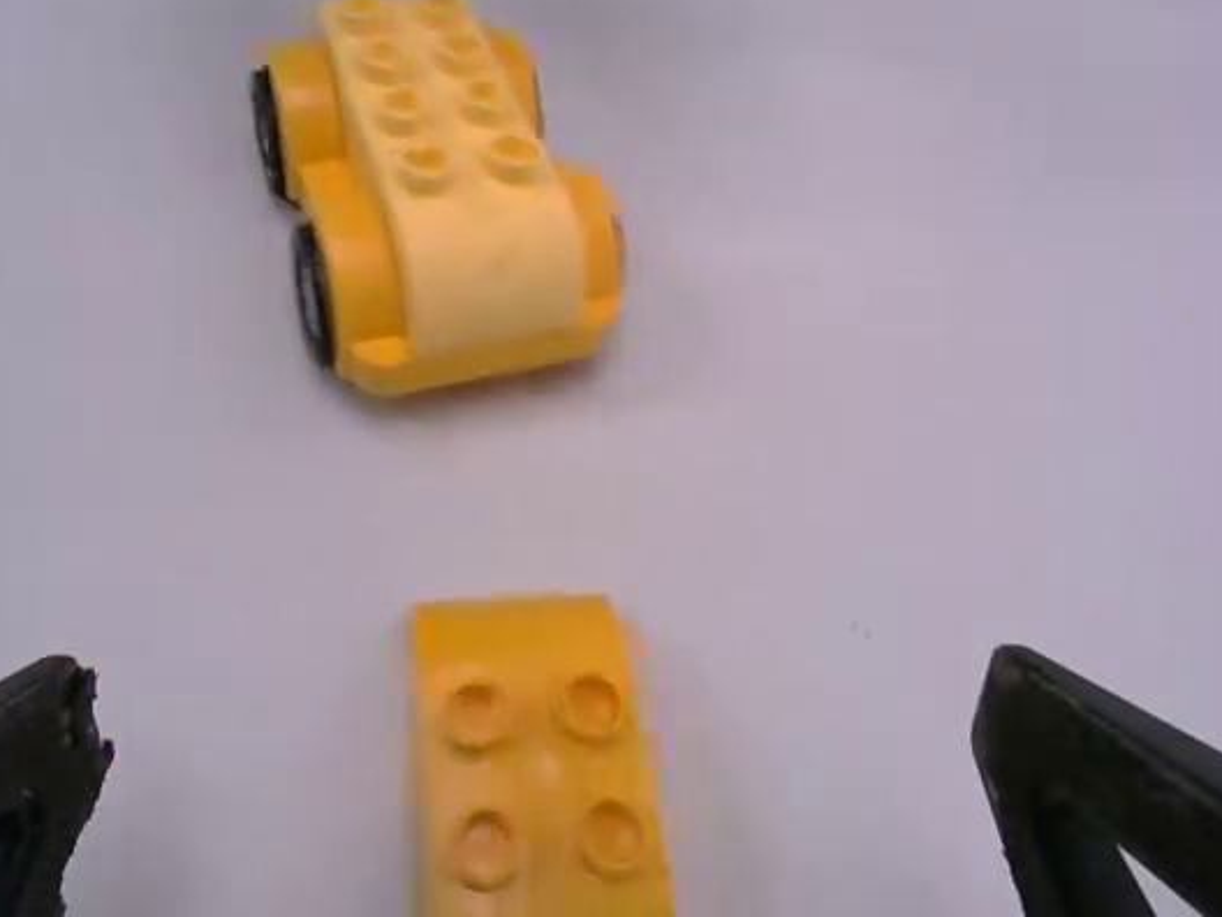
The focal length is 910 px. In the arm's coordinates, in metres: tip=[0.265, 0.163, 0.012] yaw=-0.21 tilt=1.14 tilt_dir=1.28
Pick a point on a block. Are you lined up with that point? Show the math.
Block: at (540, 786)
Going straight down, the gripper lands at: (493, 789)
Error right in the picture ≈ 0.006 m
Error up in the picture ≈ 0.001 m
Picture right, in the arm's axes = (cos(yaw), sin(yaw)) = (cos(-0.21), sin(-0.21)) = (0.978, -0.208)
Picture up, in the arm's axes = (-sin(yaw), cos(yaw)) = (0.208, 0.978)
Move = error right × picture right + error up × picture up = 0.006 × (0.978, -0.208) + 0.001 × (0.208, 0.978) = (0.006, 0.000) m
New position = tip + move = (0.265, 0.163) + (0.006, 0.000) = (0.271, 0.163) m
Distance to move = √(0.006² + 0.000²) = 0.006 m
Lined up (within 0.02 m)? 0.006 < 0.02, so yes
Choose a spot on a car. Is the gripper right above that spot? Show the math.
Car: at (466, 246)
Going straight down, the gripper lands at: (493, 789)
Error right in the picture ≈ -0.010 m
Error up in the picture ≈ 0.086 m
Picture right, in the arm's axes = (cos(yaw), sin(yaw)) = (cos(-0.21), sin(-0.21)) = (0.978, -0.208)
Picture up, in the arm's axes = (-sin(yaw), cos(yaw)) = (0.208, 0.978)
Move = error right × picture right + error up × picture up = -0.010 × (0.978, -0.208) + 0.086 × (0.208, 0.978) = (0.008, 0.086) m
New position = tip + move = (0.265, 0.163) + (0.008, 0.086) = (0.273, 0.249) m
Distance to move = √(0.008² + 0.086²) = 0.086 m
Lined up (within 0.02 m)? 0.086 ≥ 0.02, so no
